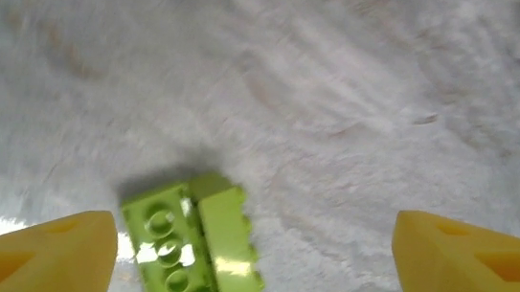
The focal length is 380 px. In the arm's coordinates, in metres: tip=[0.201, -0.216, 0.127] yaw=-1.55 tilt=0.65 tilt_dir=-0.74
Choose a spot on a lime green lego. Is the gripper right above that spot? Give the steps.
Lime green lego: pixel (190, 229)
Going straight down, the gripper lands at: (155, 163)
Gap right in the picture ≈ 0.014 m
Gap up in the picture ≈ -0.032 m
Picture right, in the arm's axes = (cos(yaw), sin(yaw)) = (cos(-1.55), sin(-1.55)) = (0.021, -1.000)
Picture up, in the arm's axes = (-sin(yaw), cos(yaw)) = (1.000, 0.021)
Move = gap right · picture right + gap up · picture up = 0.014 · (0.021, -1.000) + (-0.032) · (1.000, 0.021) = (-0.032, -0.015) m
Target = tip + move = (0.201, -0.216) + (-0.032, -0.015) = (0.169, -0.231) m
Distance to move = √((-0.032)² + (-0.015)²) = 0.035 m
Lined up (within 0.02 m)? 0.035 ≥ 0.02, so no
